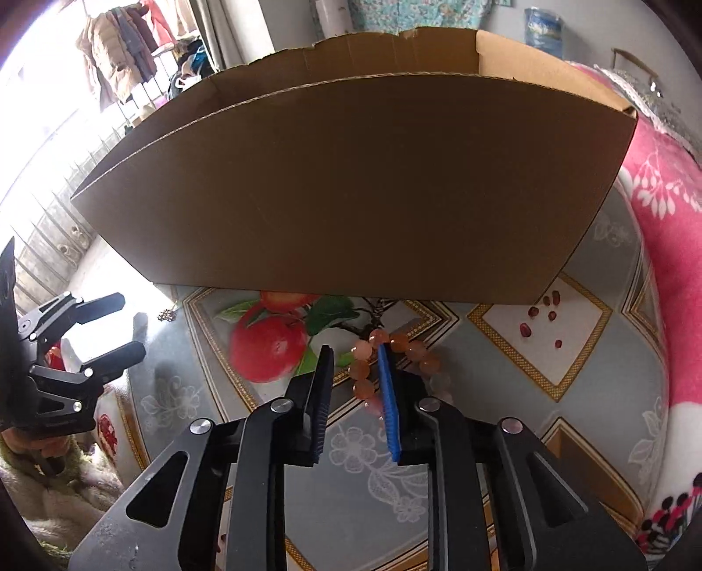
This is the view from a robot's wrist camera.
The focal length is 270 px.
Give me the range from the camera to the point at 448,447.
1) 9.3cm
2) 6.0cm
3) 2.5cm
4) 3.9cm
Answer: 2
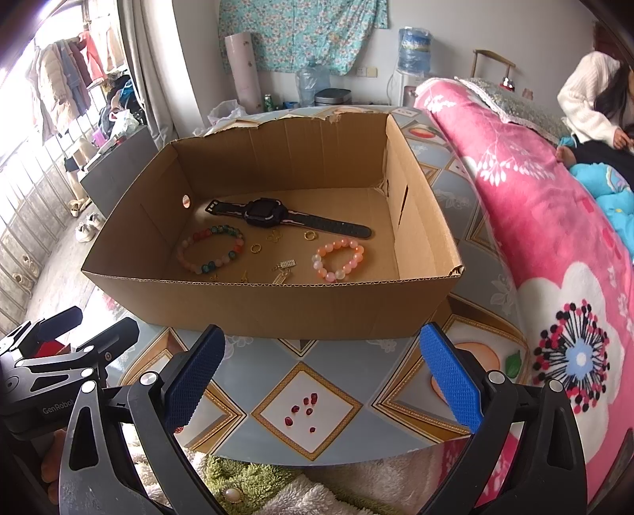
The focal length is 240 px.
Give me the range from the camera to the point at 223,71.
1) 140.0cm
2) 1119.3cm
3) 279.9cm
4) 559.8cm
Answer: 1
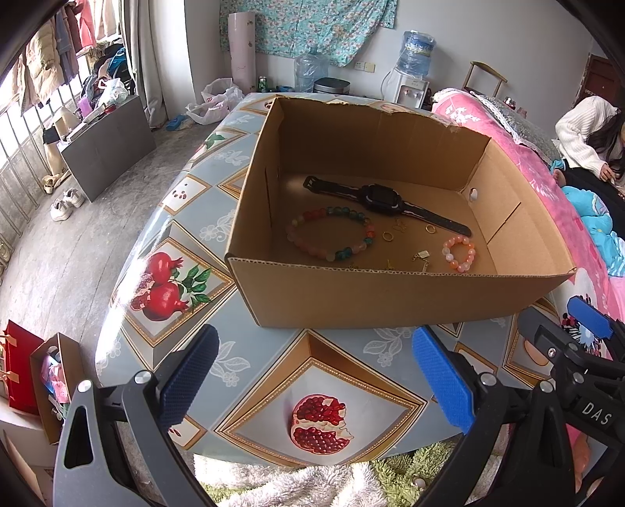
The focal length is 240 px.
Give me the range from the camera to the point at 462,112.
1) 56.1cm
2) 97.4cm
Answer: 1
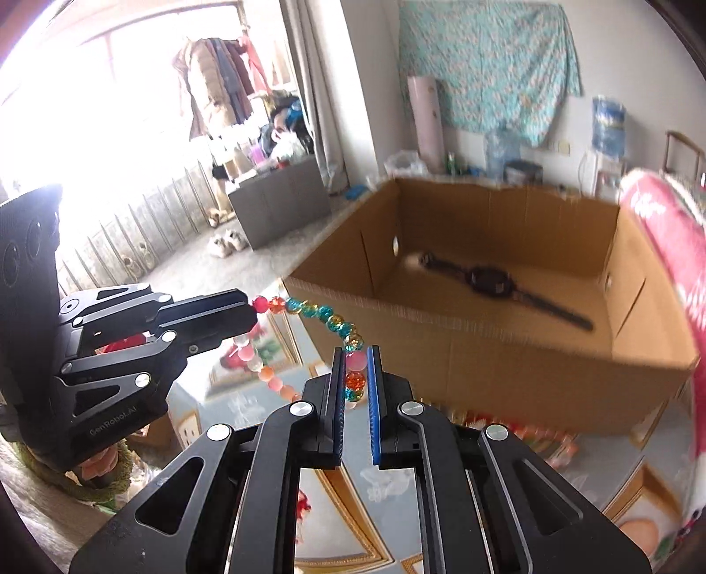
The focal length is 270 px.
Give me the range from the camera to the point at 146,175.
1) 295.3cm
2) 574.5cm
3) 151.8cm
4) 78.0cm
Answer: 3
